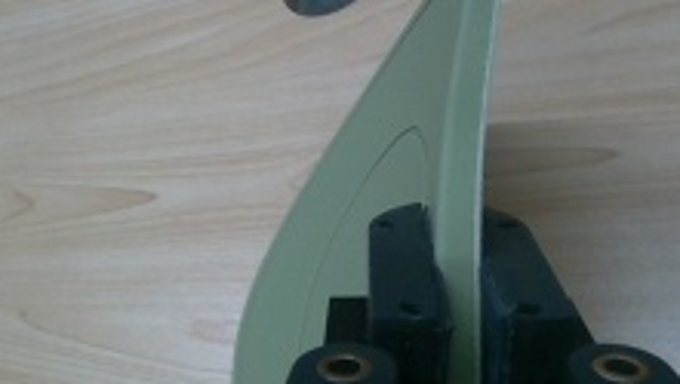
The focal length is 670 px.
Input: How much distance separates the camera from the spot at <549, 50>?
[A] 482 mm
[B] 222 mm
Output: [B] 222 mm
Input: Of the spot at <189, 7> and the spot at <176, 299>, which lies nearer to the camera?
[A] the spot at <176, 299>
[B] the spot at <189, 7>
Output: [A] the spot at <176, 299>
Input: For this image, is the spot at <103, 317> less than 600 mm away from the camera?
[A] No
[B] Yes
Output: [B] Yes
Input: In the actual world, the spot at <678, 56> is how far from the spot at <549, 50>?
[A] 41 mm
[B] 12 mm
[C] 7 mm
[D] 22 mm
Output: [A] 41 mm
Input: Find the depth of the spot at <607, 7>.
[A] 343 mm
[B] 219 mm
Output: [B] 219 mm
